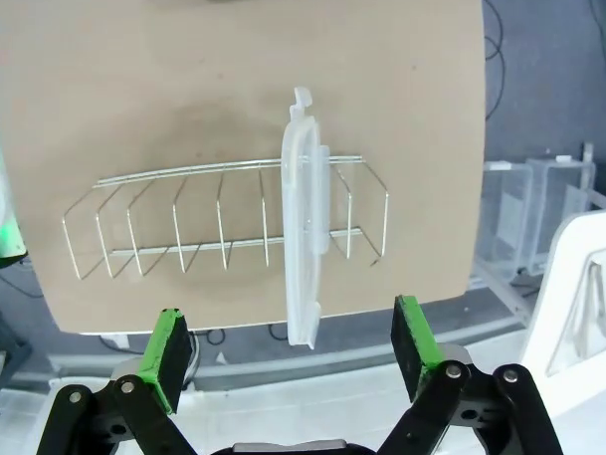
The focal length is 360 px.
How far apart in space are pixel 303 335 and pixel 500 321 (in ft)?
6.076

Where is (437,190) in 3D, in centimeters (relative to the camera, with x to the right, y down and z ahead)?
(16.2, -4.5, 41.7)

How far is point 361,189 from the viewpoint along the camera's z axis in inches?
16.01

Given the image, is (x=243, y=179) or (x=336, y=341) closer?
(x=243, y=179)

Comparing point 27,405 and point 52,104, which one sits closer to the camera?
point 52,104

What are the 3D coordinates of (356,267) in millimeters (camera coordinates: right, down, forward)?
(66, 49, 443)

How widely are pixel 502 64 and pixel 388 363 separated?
146.2 cm

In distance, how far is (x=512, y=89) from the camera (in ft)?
4.135

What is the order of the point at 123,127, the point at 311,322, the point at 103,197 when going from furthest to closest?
the point at 103,197, the point at 123,127, the point at 311,322

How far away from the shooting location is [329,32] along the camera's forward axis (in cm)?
33.8

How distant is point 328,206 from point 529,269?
1.550m

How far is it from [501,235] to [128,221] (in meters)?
1.512

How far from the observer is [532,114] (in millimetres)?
1309

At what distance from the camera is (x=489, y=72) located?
122.7 cm

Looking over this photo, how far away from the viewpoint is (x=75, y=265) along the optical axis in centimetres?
39.4

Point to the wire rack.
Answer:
[180, 249]

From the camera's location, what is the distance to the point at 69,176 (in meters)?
0.358

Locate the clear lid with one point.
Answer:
(303, 226)

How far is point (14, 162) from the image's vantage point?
13.34 inches
